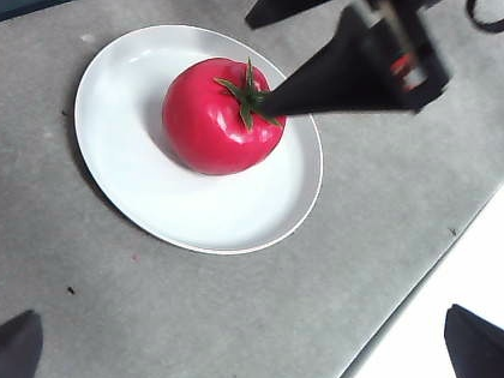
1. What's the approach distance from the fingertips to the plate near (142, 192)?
Approximately 23.9 cm.
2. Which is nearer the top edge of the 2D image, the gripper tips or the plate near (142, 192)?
The plate near (142, 192).
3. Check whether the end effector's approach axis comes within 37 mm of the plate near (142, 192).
No.
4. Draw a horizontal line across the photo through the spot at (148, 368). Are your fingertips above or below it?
Above.
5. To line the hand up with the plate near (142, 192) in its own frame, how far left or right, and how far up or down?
Left by 7.1 cm / down by 5.8 cm.
